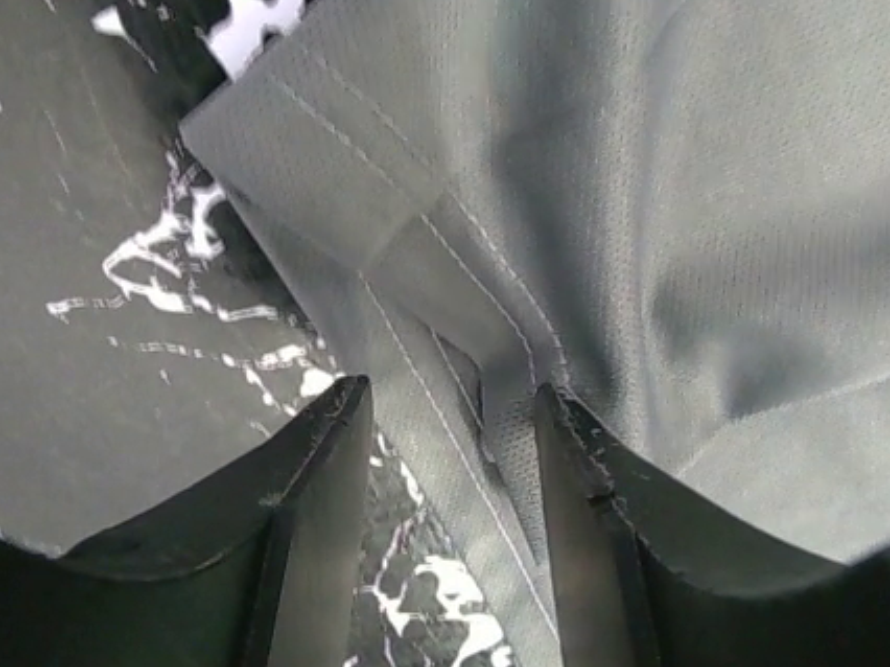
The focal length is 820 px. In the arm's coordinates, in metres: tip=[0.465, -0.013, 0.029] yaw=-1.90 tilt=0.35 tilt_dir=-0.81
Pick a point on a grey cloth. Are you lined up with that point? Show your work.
Grey cloth: at (713, 120)
Spot straight below the gripper: (443, 365)
Gap right in the picture ≈ 0.046 m
Gap up in the picture ≈ 0.047 m
Picture right, in the arm's axes = (cos(yaw), sin(yaw)) = (cos(-1.90), sin(-1.90)) = (-0.323, -0.946)
Picture up, in the arm's axes = (-sin(yaw), cos(yaw)) = (0.946, -0.323)
Move = gap right * picture right + gap up * picture up = 0.046 * (-0.323, -0.946) + 0.047 * (0.946, -0.323) = (0.030, -0.059) m
Target = tip + move = (0.465, -0.013) + (0.030, -0.059) = (0.495, -0.072) m
Length of the move = sqrt(0.030^2 + (-0.059)^2) = 0.066 m
Lined up (within 0.02 m)? 0.066 >= 0.02, so no
